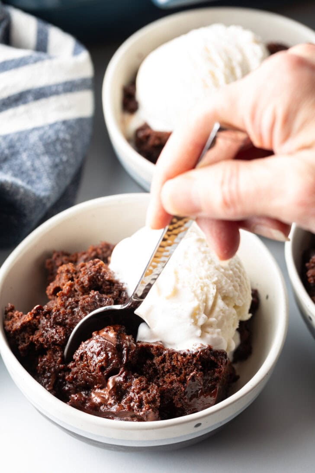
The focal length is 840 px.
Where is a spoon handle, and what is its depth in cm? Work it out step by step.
Position in the image: (167, 241)
Opposite edges: (137, 303), (218, 123)
Apparent span = √((218 − 137)² + (303 − 123)²) = 197 px
Real span ≈ 8.4 cm
Distance = focal length × real span / apparent span = 840 × 8.4 / 197 = 35.8 cm
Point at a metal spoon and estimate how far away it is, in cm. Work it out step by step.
Position in the image: (143, 283)
Opposite edges: (69, 361), (218, 124)
Apparent span = √((218 − 69)² + (361 − 124)²) = 280 px
Real span ≈ 12.5 cm
Distance = focal length × real span / apparent span = 840 × 12.5 / 280 = 37.5 cm
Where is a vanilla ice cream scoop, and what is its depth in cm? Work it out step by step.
Position in the image: (186, 292)
Opposite edges: (117, 245), (237, 325)
Apparent span = √((237 − 117)² + (325 − 245)²) = 144 px
Real span ≈ 6.7 cm
Distance = focal length × real span / apparent span = 840 × 6.7 / 144 = 39.1 cm
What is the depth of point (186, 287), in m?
0.382
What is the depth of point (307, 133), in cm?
32.1
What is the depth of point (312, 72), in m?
0.326
